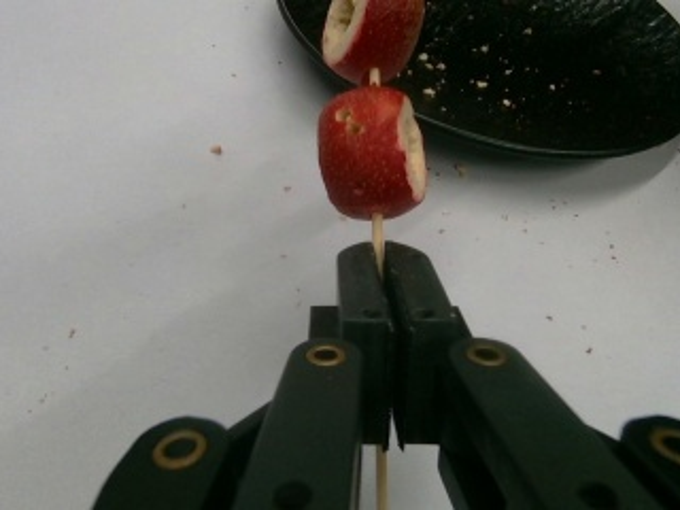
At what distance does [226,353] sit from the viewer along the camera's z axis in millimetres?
133

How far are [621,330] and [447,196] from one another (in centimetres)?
7.6

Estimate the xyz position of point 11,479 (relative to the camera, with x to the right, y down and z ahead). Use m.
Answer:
(-0.079, 0.054, 0.108)

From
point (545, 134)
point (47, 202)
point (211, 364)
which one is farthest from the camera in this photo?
point (545, 134)

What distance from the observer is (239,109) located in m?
0.192

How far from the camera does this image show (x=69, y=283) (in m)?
0.138

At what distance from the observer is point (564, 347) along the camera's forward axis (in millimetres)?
150

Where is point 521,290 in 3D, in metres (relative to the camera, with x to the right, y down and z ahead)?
(0.063, 0.012, 0.160)

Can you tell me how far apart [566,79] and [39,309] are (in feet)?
0.776

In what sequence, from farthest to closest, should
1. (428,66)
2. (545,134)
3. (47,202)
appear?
(428,66), (545,134), (47,202)

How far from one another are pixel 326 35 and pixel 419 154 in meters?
0.039

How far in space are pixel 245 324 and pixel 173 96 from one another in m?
0.109

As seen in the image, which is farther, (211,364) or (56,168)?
(56,168)

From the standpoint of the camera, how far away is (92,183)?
0.160 m

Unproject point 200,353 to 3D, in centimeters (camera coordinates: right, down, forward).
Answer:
(-4.0, 2.8, 13.2)

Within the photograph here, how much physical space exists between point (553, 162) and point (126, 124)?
0.583ft

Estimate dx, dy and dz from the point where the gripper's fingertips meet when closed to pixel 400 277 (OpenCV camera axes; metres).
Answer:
(0.004, -0.003, -0.024)

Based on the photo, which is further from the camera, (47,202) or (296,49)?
(296,49)

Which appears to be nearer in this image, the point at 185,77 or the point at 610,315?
the point at 610,315

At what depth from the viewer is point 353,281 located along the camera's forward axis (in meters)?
0.089

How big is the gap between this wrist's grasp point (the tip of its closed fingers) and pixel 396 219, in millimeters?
62

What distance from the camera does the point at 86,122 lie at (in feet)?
0.579

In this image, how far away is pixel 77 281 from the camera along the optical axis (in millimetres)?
139

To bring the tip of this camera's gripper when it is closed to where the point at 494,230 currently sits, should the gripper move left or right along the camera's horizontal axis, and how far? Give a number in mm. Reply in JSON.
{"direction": "right", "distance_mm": 50}

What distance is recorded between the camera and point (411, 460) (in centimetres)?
11.2

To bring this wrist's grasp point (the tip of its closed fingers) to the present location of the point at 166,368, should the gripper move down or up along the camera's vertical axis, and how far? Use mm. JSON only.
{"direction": "down", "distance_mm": 24}

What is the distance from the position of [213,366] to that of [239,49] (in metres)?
0.153
